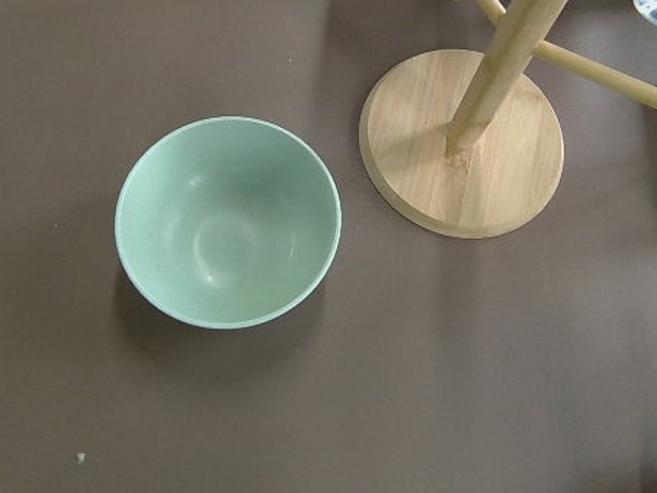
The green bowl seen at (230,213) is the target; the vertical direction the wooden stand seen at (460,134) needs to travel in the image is down.
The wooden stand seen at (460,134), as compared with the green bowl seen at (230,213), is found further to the right in the image.
